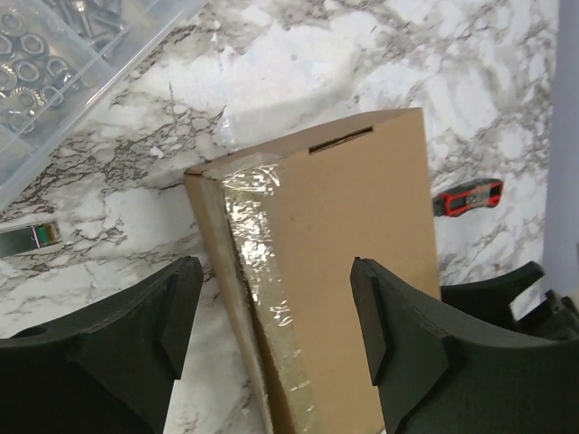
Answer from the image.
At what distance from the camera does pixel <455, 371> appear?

6.0 centimetres.

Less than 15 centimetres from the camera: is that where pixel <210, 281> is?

no

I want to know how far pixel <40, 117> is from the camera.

I'd say 15.7 centimetres.

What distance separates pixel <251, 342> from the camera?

22.1 centimetres, roughly.

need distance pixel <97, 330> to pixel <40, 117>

~13.0 centimetres

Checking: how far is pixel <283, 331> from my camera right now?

Its depth is about 22.8 centimetres.

